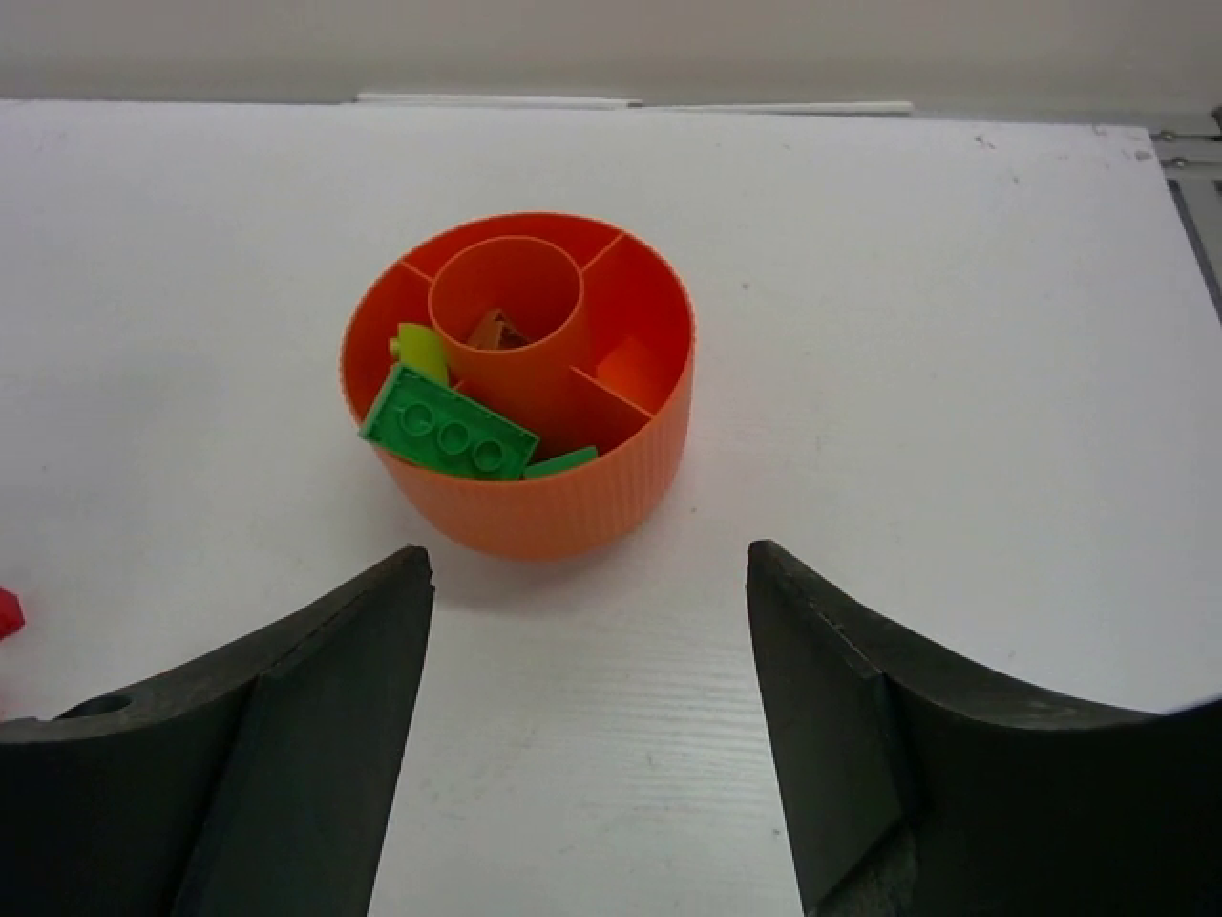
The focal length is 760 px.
Q1. Distance from camera: which is greater, the central cup near (524, 277) or the orange divided bowl near (613, 354)?
A1. the orange divided bowl

Q2. Measure the orange divided bowl near (613, 354) to the central cup near (524, 277), straight line. Answer in millimetres.
A2. 83 millimetres

Q3. I'm about to grab the central cup near (524, 277). How wide is it (millimetres)?
A3. 57 millimetres

